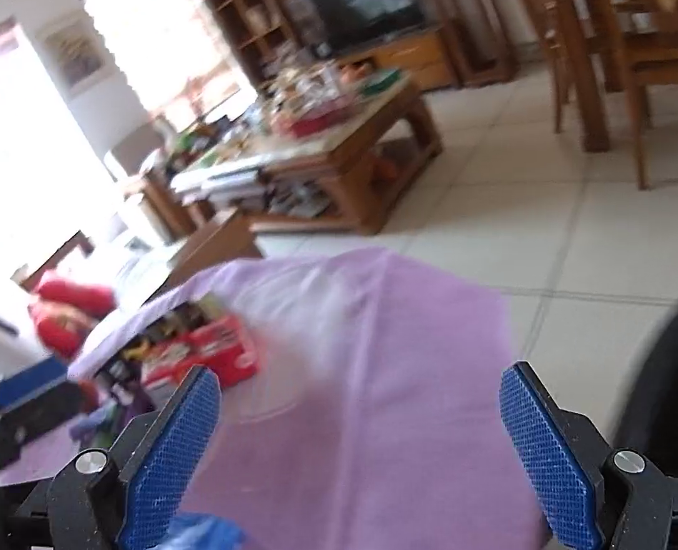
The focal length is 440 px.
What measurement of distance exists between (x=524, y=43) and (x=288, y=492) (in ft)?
11.470

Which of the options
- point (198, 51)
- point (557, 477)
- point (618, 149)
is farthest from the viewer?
point (198, 51)

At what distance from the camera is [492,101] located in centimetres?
254.4

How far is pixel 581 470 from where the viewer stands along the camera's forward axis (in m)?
0.069

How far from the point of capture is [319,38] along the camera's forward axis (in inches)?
142.12

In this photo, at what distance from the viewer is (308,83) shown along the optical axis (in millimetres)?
2245

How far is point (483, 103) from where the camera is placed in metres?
2.599

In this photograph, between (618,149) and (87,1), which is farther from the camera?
(87,1)

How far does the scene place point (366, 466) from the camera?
8.96 inches

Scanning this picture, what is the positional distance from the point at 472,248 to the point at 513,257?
0.575 ft

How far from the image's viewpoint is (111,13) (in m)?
3.200

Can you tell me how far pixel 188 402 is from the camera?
0.098m

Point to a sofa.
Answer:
(0, 309)

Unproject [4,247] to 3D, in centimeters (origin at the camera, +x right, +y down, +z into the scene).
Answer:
(-262.3, -19.6, 274.2)

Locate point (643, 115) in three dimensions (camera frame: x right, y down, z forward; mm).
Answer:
(1369, -716, 1559)

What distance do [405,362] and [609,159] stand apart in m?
1.765

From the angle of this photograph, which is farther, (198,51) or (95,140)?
(198,51)

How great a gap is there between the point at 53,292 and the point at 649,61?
7.936 feet

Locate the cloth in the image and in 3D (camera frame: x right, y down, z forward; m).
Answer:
(389, 392), at (0.030, 0.072, 0.262)
